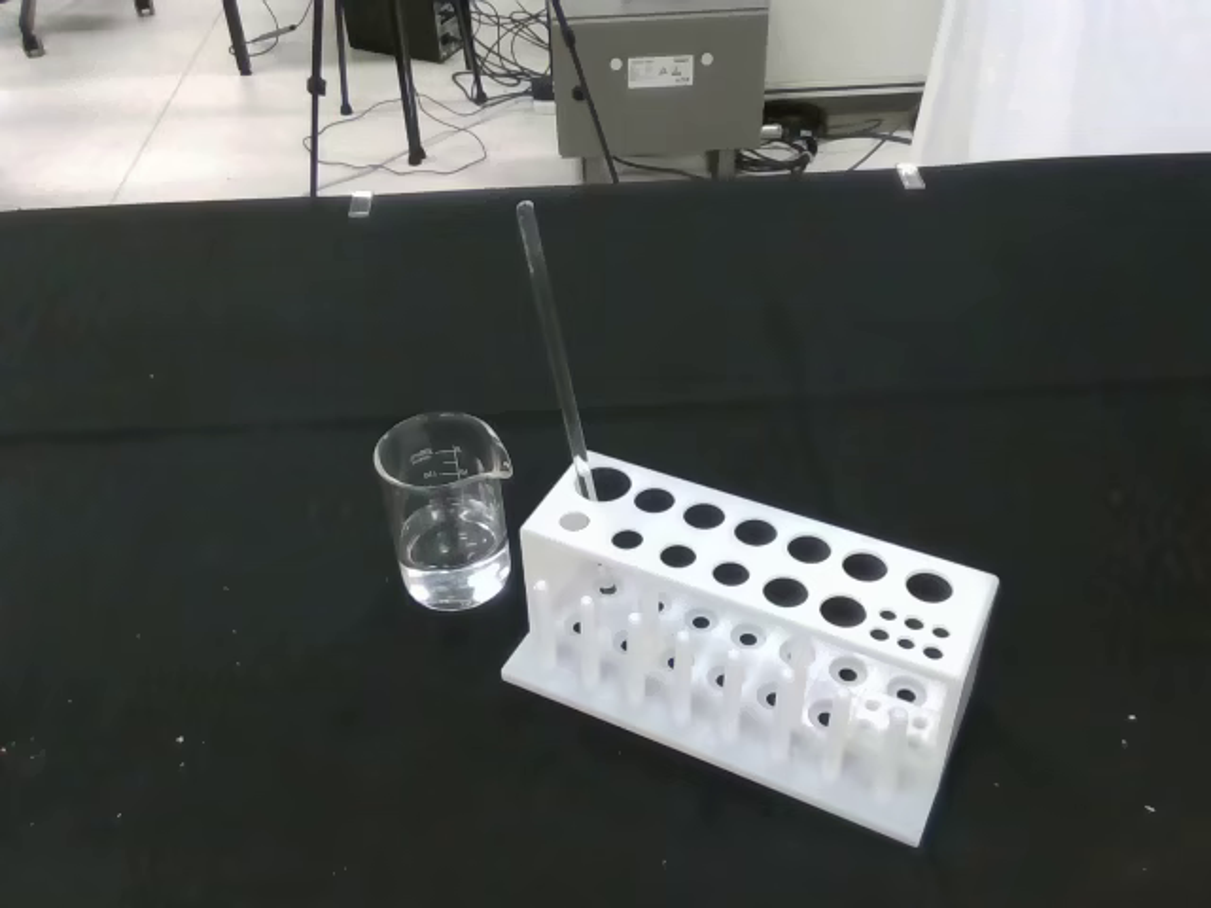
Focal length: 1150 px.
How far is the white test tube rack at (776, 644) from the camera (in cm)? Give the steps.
True size: about 22.8 cm
Opposite edges: (525, 568), (962, 713)
Size in pixels = sqrt((962 - 525)^2 + (713 - 568)^2) = 460 px
Distance = focal length * true size / size in pixels = 1150 * 22.8 / 460 = 57.0 cm
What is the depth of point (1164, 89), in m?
1.452
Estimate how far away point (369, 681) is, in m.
0.633
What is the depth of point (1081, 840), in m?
0.550
